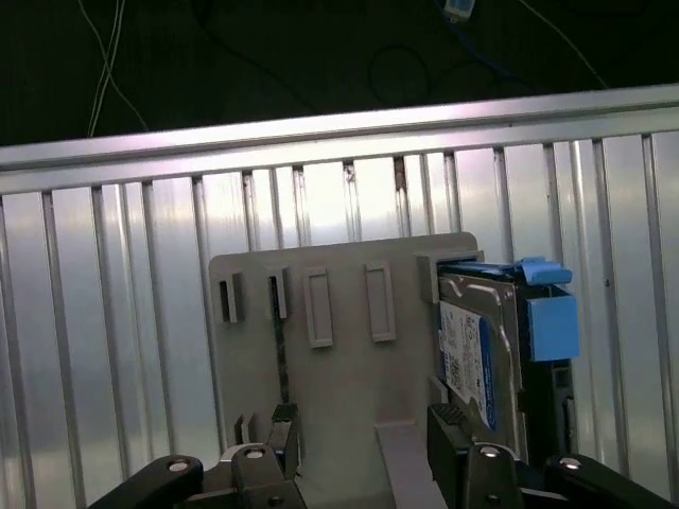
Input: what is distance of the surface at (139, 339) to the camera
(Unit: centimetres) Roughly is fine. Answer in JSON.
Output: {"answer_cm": 33}
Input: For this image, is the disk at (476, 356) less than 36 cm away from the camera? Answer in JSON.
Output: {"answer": true}
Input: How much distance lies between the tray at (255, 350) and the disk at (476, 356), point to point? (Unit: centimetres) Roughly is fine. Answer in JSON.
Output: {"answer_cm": 17}
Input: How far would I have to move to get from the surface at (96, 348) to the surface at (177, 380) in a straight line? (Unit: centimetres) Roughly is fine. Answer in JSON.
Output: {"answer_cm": 7}
